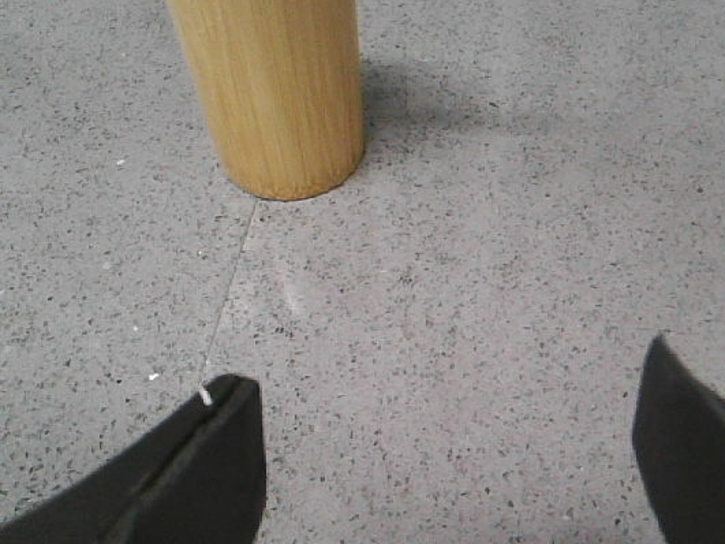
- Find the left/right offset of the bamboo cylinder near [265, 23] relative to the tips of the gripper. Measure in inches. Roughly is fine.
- Left by 3 inches
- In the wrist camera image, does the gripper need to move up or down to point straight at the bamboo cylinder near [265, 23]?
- Up
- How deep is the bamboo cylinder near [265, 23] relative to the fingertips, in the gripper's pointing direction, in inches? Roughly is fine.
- 7 inches
